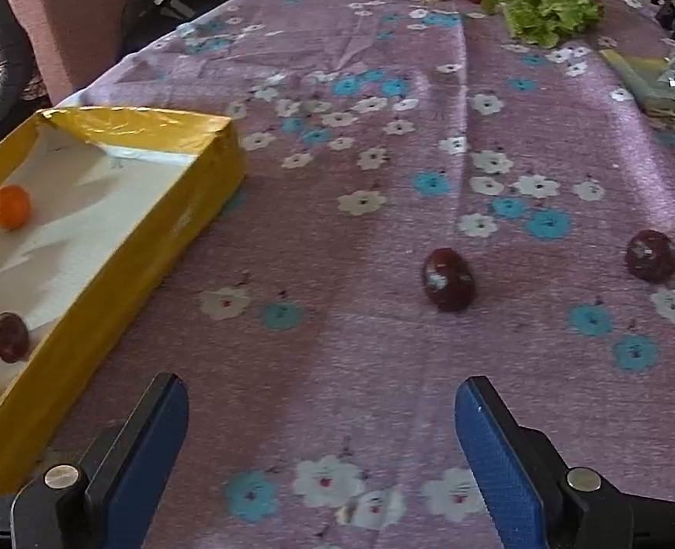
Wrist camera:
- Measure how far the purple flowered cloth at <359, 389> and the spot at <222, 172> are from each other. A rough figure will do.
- distance from the purple flowered cloth at <359, 389> to the spot at <222, 172> is roughly 15 centimetres
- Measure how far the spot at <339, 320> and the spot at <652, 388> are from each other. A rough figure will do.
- distance from the spot at <339, 320> to the spot at <652, 388> is roughly 15 centimetres
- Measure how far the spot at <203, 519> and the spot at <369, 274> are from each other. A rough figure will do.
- distance from the spot at <203, 519> to the spot at <369, 274> is roughly 14 centimetres
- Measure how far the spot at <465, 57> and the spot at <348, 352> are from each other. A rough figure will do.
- distance from the spot at <465, 57> to the spot at <348, 352> is roughly 30 centimetres
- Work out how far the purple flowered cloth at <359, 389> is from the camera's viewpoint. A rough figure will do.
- The purple flowered cloth at <359, 389> is at a depth of 20 centimetres.
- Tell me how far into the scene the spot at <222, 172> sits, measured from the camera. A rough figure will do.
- Along the camera's viewing axis, the spot at <222, 172> is 27 centimetres out.
